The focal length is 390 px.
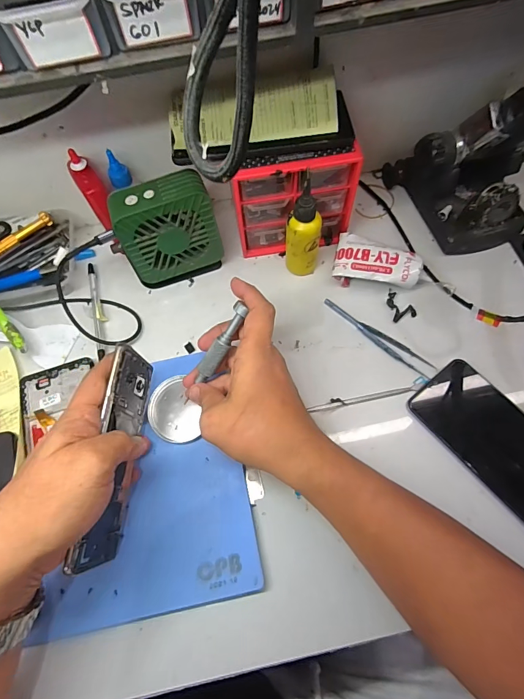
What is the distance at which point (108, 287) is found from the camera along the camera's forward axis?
45.3 centimetres

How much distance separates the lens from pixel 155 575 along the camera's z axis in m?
0.33

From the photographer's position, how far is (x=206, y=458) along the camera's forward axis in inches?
14.20

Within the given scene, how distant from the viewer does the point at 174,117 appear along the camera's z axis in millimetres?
363

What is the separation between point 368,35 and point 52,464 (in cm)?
45.9

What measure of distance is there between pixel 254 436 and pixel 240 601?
0.15 metres

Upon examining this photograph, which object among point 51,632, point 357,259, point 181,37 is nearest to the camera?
point 181,37

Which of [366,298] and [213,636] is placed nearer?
[213,636]

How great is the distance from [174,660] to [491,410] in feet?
1.13

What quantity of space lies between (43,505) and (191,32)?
29.0cm

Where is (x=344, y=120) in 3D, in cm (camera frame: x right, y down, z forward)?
(7.6, -21.0, 35.7)

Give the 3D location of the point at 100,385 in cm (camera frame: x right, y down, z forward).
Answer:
(-12.0, 2.7, 28.8)

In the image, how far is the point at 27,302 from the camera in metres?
0.43

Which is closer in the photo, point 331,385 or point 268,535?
point 268,535

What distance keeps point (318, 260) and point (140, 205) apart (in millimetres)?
206

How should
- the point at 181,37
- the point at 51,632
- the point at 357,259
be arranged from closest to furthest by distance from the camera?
the point at 181,37
the point at 51,632
the point at 357,259

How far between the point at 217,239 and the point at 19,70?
0.706 feet

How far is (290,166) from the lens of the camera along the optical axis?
0.36m

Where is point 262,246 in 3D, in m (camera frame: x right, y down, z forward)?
(0.001, -0.122, 0.462)

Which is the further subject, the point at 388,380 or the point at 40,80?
the point at 388,380

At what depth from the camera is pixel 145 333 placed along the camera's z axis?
42.6cm

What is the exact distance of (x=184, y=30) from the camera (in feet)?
0.76

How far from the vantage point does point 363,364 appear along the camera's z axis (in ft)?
1.32
